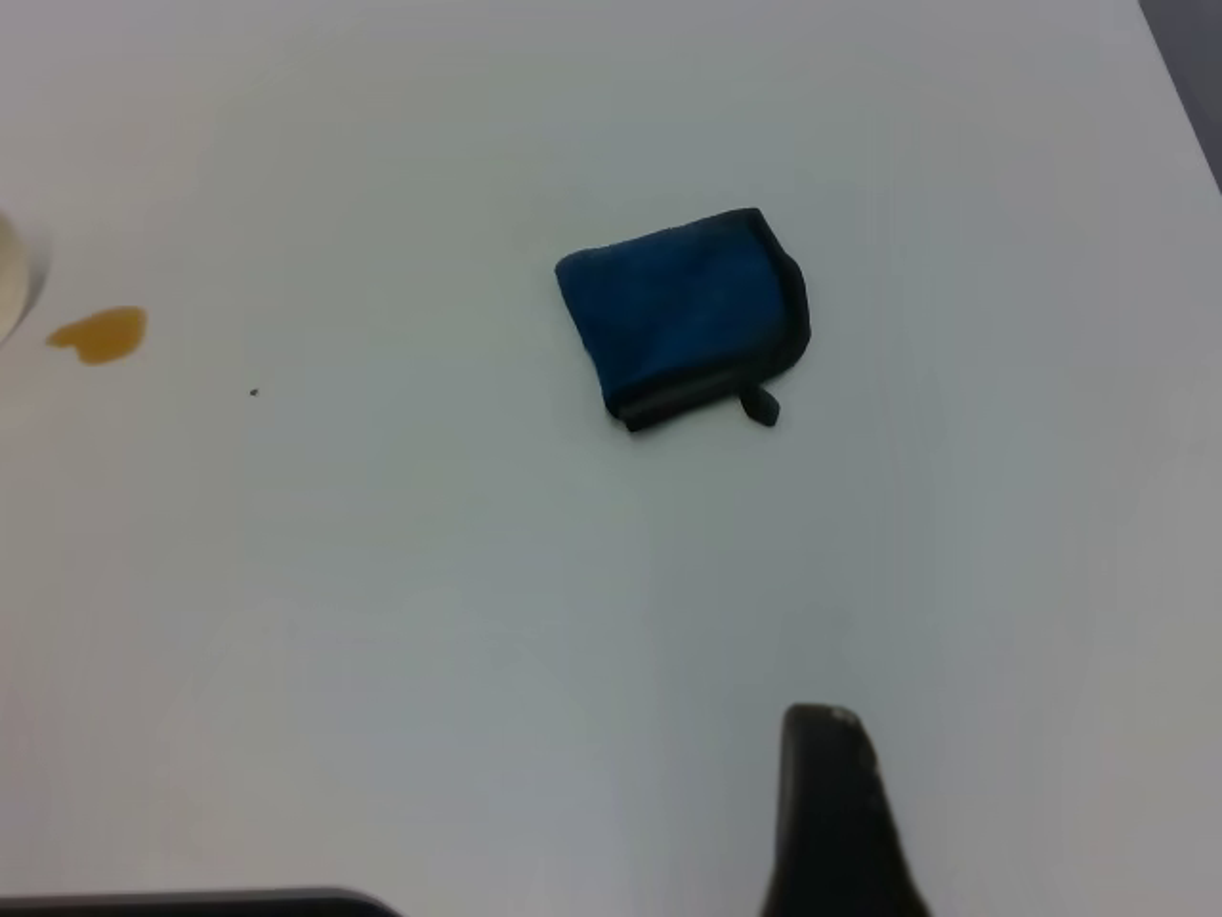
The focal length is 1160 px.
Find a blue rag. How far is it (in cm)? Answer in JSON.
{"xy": [690, 314], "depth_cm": 57.2}
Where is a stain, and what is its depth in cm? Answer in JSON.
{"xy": [107, 335], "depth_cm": 60.5}
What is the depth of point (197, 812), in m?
0.472
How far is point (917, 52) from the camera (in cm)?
69.1
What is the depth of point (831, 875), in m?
0.092
